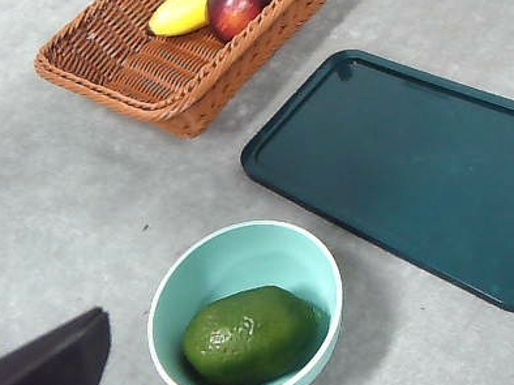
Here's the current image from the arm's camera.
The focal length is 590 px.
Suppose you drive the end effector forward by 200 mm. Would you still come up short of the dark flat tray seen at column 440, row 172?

Yes.

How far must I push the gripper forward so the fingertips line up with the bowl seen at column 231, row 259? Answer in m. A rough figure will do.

0.25 m.

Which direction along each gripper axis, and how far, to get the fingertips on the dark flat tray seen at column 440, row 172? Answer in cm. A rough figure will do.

Right: 9 cm; down: 8 cm; forward: 31 cm.

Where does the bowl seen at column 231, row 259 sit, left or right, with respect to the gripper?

Left.

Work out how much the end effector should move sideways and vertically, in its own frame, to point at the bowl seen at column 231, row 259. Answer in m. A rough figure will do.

Left: 0.06 m; down: 0.12 m.

